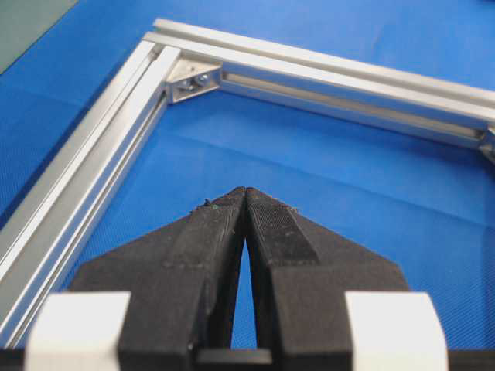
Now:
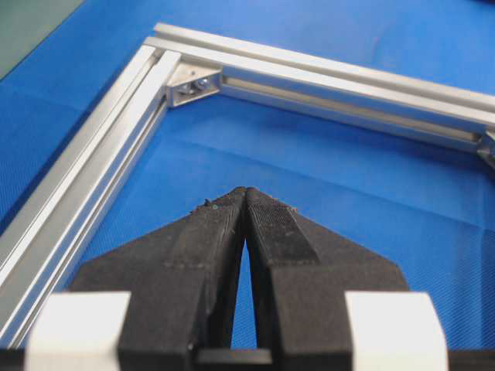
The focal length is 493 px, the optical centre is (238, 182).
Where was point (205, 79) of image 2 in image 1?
[205, 75]
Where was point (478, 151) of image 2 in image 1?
[480, 147]
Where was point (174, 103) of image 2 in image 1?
[174, 99]
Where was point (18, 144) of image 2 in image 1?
[16, 139]
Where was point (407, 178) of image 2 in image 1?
[408, 174]
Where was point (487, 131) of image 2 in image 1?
[489, 127]
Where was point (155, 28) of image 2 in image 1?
[155, 23]
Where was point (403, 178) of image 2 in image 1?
[404, 175]
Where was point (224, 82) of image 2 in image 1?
[224, 78]
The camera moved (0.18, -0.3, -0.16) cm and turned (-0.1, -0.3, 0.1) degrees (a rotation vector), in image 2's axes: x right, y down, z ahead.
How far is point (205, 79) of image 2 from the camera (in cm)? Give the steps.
Match in image 1: (205, 75)
Lens distortion: small
Without the rotation = (205, 75) rotated by (0.1, 0.3, -0.1) degrees = (207, 74)
Shift in y = 74 - 79 = -5 px, too small to triangulate
Depth by eye ≈ 32.5 cm
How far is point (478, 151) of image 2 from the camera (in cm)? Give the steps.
Match in image 1: (480, 147)
Lens distortion: small
Without the rotation = (480, 147) rotated by (0.1, 0.3, -0.1) degrees = (483, 146)
Shift in x = 483 - 478 = 5 px, too small to triangulate
Depth by eye ≈ 31.5 cm
